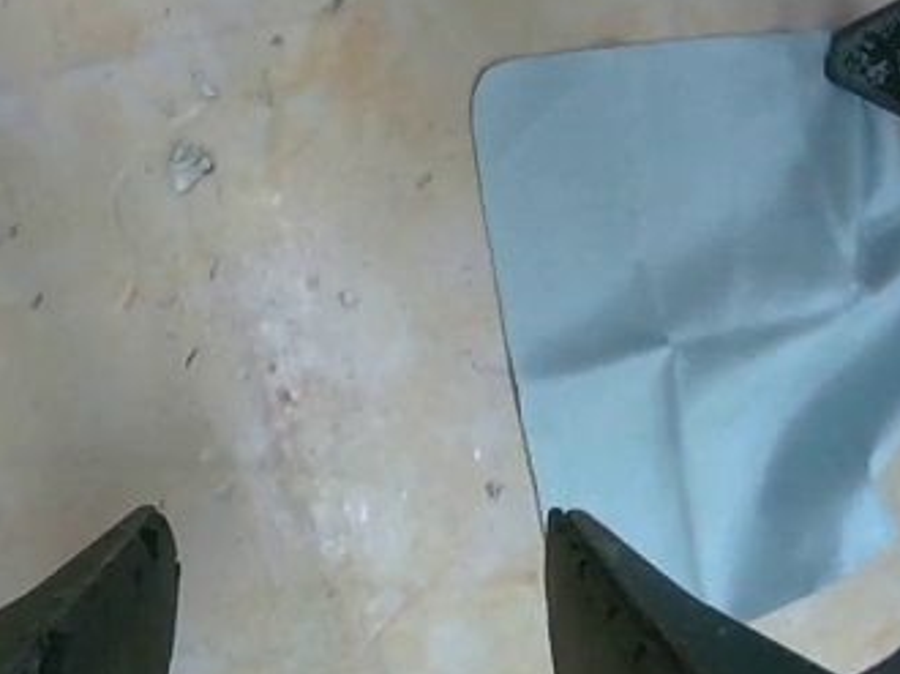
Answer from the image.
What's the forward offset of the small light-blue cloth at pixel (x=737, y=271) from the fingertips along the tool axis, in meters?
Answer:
0.101 meters more.
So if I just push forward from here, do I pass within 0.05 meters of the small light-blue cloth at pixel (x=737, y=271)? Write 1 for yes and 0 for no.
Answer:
0
